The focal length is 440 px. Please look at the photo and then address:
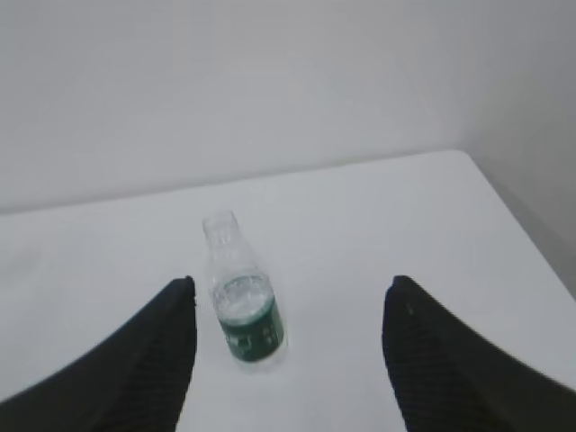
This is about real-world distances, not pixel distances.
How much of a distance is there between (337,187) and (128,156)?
322 millimetres

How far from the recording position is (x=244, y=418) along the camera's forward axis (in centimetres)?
38.0

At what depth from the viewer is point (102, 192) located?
0.71 metres

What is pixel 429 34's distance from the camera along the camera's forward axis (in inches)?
22.89

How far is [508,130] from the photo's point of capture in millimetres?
666

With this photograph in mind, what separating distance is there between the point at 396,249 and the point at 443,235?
0.06 m

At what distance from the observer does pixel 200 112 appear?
2.101 ft

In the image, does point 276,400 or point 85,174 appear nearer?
point 276,400

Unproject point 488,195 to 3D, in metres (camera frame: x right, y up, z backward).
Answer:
(0.251, 0.005, -0.564)

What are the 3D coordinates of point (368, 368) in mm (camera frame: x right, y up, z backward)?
(70, -151, -398)

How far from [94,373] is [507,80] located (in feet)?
2.20

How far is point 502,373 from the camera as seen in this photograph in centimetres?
7.7

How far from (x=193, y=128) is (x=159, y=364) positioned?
1.941 feet

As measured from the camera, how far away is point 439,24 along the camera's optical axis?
22.61 inches

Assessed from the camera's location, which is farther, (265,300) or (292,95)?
(292,95)

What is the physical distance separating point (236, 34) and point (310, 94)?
0.13 metres

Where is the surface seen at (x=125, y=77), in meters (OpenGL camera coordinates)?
(-0.224, 0.166, -0.604)

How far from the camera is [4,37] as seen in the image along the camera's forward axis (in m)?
0.56

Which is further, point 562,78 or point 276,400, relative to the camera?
point 562,78

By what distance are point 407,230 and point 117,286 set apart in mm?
358

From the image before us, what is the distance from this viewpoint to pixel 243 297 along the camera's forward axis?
36.4 centimetres
